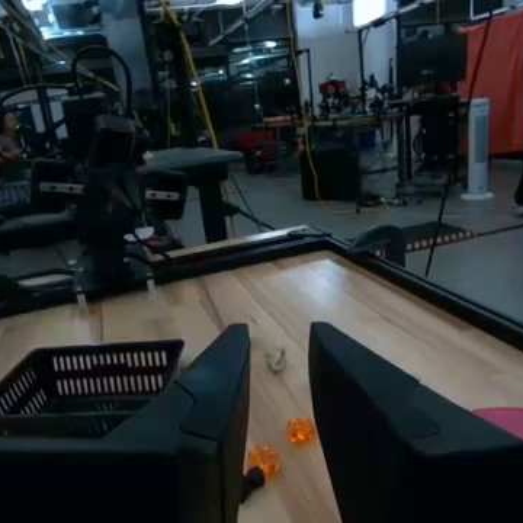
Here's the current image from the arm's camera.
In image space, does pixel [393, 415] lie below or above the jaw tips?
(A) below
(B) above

(A)

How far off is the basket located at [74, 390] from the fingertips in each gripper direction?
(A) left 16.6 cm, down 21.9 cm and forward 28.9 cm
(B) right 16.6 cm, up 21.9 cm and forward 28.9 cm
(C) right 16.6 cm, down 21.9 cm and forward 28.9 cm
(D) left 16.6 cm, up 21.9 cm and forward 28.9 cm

(A)

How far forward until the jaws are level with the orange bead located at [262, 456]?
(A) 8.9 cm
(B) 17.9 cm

(B)

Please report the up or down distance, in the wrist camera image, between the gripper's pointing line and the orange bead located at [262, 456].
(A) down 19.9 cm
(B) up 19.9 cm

(A)

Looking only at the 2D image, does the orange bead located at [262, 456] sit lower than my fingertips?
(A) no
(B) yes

(B)

